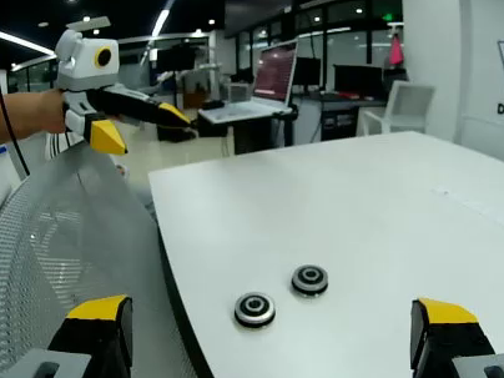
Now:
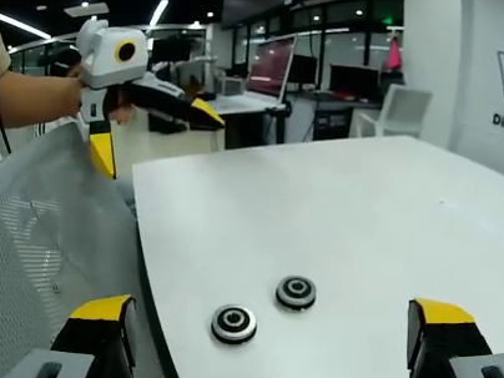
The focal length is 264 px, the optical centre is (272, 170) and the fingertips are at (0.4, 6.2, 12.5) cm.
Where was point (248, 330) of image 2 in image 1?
[268, 314]
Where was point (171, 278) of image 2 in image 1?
[193, 273]
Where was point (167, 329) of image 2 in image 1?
[192, 317]
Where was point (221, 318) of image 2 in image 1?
[243, 304]
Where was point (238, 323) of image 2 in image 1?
[259, 308]
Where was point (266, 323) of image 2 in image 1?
[283, 308]
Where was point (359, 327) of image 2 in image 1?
[369, 308]
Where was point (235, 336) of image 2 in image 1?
[256, 320]
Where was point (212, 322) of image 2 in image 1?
[235, 308]
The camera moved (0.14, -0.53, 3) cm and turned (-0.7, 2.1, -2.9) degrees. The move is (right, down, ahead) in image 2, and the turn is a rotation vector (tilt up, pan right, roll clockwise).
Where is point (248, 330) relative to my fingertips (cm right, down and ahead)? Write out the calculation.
Match in image 1: (268, 314)
Lens distortion: too large to triangulate
Estimated depth: about 20.9 cm
Right of the camera: about -2.2 cm
Down from the camera: about 14.6 cm
Offset = (right, down, depth) - fingertips = (-2.2, 14.6, 20.9) - (0.4, 6.2, 12.5) = (-2.6, 8.4, 8.4) cm
Would closing now pinch that exact spot? no
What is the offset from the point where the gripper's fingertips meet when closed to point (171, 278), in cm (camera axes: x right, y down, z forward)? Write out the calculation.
Match in image 1: (193, 273)
Lens distortion: too large to triangulate
Estimated depth: about 28.0 cm
Right of the camera: about -12.1 cm
Down from the camera: about 12.9 cm
Offset = (right, down, depth) - fingertips = (-12.1, 12.9, 28.0) - (0.4, 6.2, 12.5) = (-12.5, 6.7, 15.5) cm
Would closing now pinch that exact spot? no
